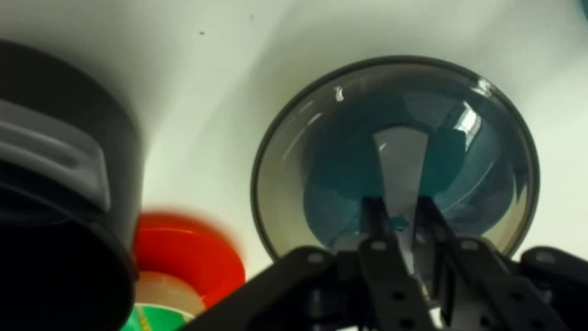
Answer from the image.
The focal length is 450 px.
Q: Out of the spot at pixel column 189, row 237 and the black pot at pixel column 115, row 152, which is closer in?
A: the black pot at pixel column 115, row 152
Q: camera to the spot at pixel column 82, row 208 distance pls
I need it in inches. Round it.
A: 5 inches
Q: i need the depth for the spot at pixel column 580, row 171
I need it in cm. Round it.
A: 27 centimetres
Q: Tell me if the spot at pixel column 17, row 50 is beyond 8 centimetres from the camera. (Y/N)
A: Y
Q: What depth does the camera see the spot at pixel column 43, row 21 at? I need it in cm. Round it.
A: 18 centimetres
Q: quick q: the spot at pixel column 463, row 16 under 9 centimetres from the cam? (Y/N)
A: N
